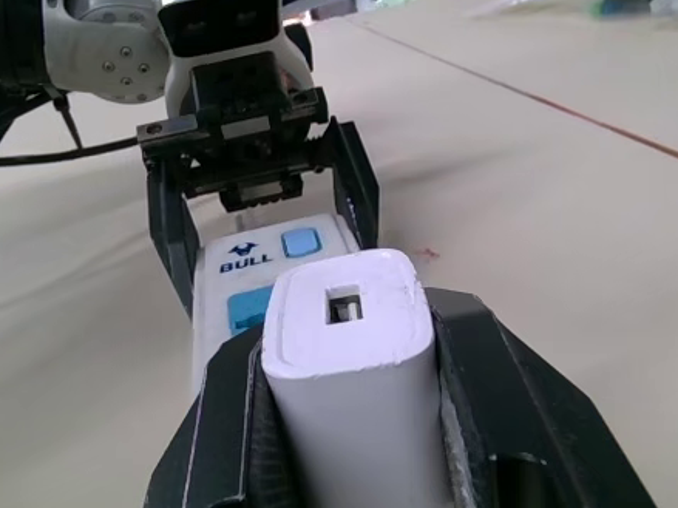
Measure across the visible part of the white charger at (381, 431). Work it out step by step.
Physical span ≈ 1.9 cm
Endpoints: (294, 445), (439, 422)
Span in the image = √((439 - 294)² + (445 - 422)²) = 147 px
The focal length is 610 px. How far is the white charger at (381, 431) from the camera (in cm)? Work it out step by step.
Distance from the camera = focal length · physical span / span in the image = 610 · 1.9 / 147 = 7.9 cm
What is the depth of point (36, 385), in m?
0.235
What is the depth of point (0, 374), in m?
0.248
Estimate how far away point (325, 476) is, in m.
0.079
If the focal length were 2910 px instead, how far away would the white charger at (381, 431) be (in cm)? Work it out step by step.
Distance from the camera = focal length · physical span / span in the image = 2910 · 1.9 / 147 = 37.6 cm
